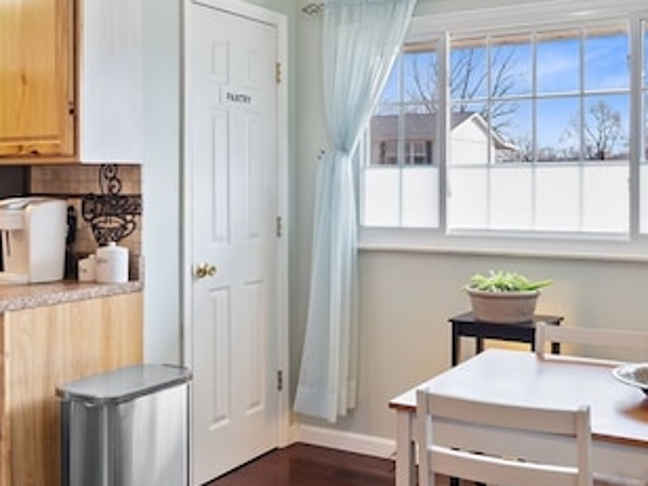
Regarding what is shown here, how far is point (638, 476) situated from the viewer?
1.75 m

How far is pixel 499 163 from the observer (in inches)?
144

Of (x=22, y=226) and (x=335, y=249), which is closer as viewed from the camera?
(x=22, y=226)

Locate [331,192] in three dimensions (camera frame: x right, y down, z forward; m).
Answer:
(0.04, -0.27, 3.95)

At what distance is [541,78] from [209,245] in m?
1.78

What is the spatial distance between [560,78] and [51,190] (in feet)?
7.92

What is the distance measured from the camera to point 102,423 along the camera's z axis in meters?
2.73

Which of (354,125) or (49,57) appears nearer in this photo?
(49,57)

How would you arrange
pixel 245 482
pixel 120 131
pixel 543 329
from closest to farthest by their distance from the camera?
pixel 543 329 → pixel 120 131 → pixel 245 482

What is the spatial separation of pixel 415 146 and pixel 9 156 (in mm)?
1905

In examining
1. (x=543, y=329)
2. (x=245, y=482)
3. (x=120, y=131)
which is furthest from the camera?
(x=245, y=482)

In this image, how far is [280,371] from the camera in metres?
4.18

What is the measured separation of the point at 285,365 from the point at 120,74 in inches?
72.0

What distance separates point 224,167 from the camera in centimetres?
374

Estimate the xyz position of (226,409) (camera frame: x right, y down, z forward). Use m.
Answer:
(-0.47, 0.80, 3.83)

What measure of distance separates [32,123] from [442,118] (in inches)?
75.2

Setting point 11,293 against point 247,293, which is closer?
point 11,293

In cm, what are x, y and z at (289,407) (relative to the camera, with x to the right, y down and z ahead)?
(-18, 88, 424)

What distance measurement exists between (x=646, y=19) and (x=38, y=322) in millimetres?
2813

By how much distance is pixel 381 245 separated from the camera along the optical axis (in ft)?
12.9

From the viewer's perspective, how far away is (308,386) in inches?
158

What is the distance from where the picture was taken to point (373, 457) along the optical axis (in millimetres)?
4011

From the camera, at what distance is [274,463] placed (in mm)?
3975
